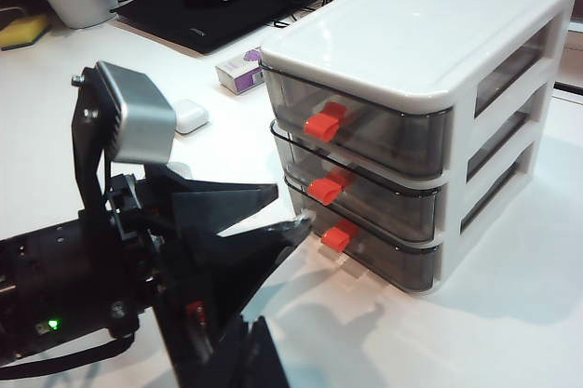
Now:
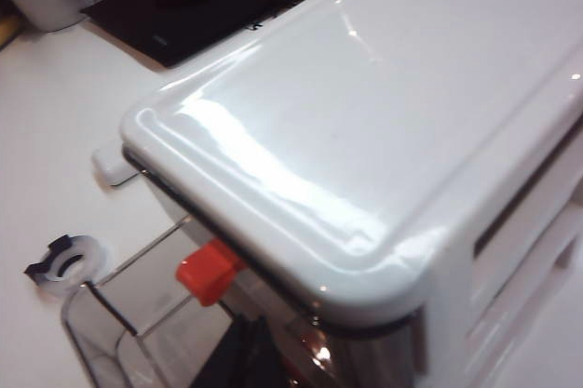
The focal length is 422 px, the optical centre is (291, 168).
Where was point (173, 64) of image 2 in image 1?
[209, 52]
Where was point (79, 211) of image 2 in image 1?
hidden
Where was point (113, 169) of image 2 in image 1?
[184, 120]
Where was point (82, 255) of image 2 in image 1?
hidden
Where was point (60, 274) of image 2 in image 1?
hidden
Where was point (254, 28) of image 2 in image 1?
[275, 25]
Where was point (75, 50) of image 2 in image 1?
[111, 43]
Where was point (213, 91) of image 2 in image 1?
[331, 18]
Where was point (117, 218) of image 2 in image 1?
[193, 154]
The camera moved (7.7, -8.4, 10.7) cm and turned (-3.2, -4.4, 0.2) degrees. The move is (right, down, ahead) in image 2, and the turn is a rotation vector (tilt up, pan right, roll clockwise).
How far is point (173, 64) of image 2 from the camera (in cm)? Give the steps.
In image 1: (209, 52)
Lens distortion: small
With the camera's turn undone = (209, 52) rotated by (3.2, 4.4, -0.2) degrees = (241, 28)
Parallax in x = 241 - 173 = 68 px
Pixels from centre = 241 - 291 = -50 px
Depth = (focal length * move right - pixels from centre * move ahead) / parallax = (422 * 7.7 - (-50) * 10.7) / 68 = (3249.4 - (-535)) / 68 = 3784.4 / 68 = 55.7 cm
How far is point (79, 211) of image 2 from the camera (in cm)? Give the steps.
In image 1: hidden, so can't triangulate
Estimated depth ≈ 38.4 cm
